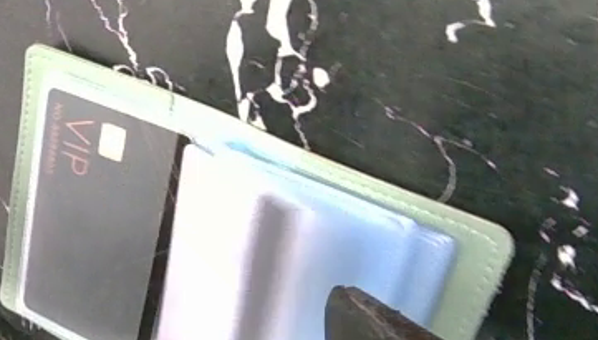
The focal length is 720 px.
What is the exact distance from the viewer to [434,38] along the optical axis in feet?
0.59

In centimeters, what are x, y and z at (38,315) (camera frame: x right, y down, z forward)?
(-9.7, 5.4, 25.3)

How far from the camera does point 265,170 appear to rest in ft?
0.66

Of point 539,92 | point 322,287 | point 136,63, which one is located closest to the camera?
point 539,92

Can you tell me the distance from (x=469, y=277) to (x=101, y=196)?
0.11m

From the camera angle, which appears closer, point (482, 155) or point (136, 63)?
point (482, 155)

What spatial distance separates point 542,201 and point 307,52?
6.8cm

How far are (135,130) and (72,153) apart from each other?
1.04 inches

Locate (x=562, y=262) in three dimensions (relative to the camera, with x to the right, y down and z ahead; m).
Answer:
(0.060, 0.022, 0.179)

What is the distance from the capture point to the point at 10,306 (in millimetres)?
263

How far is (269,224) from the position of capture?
202mm

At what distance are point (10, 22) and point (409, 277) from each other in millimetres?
158

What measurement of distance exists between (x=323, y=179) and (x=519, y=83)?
52 millimetres

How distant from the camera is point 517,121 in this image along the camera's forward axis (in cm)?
17.6

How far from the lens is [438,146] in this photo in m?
0.18

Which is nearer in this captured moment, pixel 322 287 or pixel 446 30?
pixel 446 30

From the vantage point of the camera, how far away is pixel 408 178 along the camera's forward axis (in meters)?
0.19

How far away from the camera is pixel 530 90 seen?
174 millimetres

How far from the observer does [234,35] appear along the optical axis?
20.3 centimetres

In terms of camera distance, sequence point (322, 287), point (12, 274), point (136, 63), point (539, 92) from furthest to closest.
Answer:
point (12, 274)
point (136, 63)
point (322, 287)
point (539, 92)

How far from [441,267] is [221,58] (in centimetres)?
8.2

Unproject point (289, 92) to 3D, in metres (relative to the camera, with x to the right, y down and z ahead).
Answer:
(-0.004, -0.021, 0.199)

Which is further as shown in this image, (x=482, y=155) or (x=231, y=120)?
(x=231, y=120)
